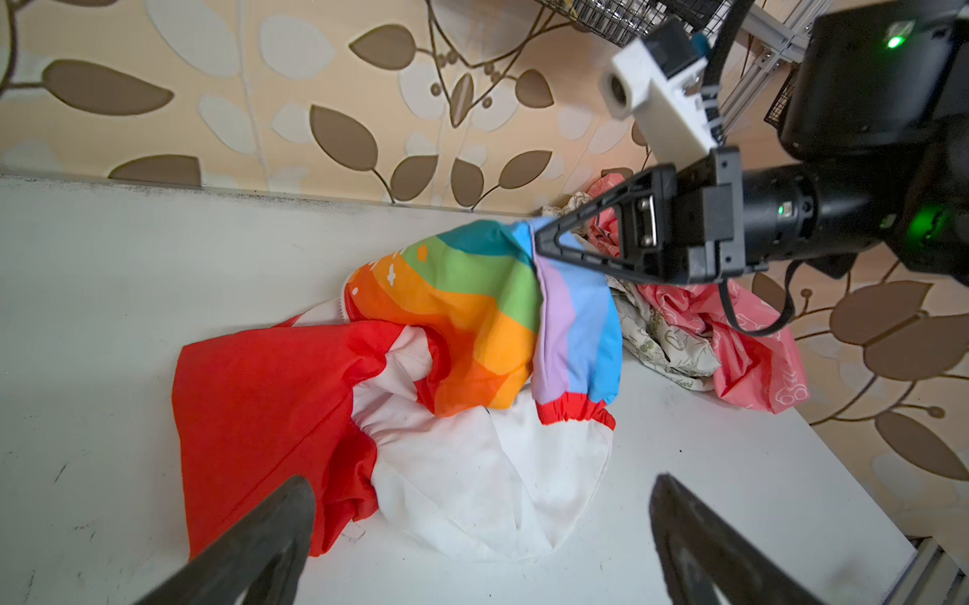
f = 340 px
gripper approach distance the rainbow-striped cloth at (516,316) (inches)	5.6
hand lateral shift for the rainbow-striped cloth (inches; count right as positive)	1.0
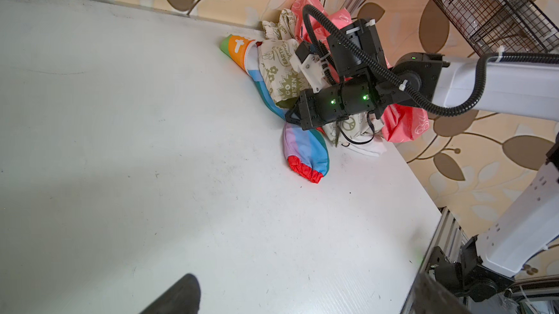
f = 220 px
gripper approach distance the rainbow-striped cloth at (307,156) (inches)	13.3
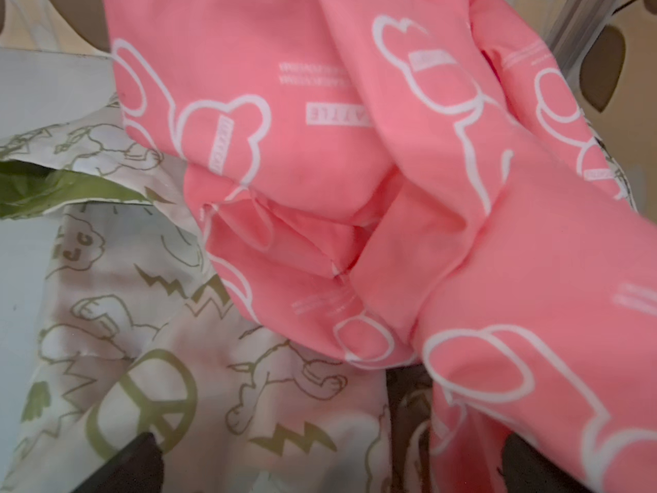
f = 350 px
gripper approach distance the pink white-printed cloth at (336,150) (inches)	1.7
